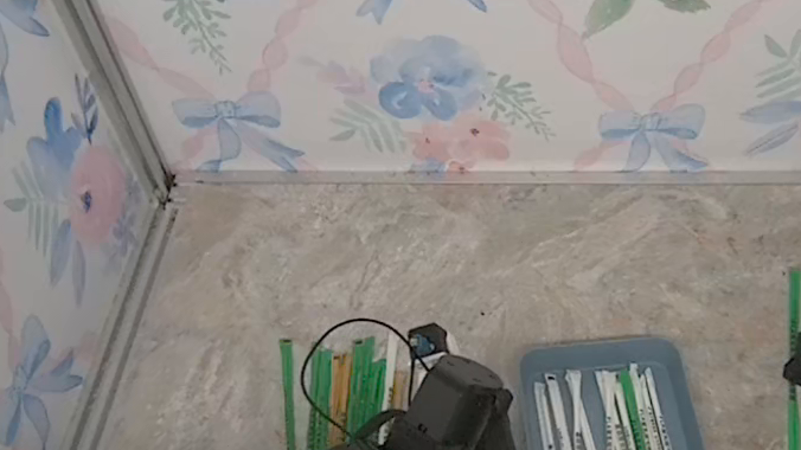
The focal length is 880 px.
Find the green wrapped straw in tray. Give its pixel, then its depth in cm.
(627, 384), 102.0 cm
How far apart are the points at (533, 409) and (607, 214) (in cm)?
32.0
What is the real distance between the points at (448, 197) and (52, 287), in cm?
49.5
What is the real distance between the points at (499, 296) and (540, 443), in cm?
21.2
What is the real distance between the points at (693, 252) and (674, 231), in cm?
4.1
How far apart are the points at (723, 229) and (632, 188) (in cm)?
13.9
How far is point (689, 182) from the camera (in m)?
1.253
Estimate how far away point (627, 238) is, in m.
1.177
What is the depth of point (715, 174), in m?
1.277
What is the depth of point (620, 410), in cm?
99.3
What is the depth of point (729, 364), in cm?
105.2
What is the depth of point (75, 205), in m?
1.077
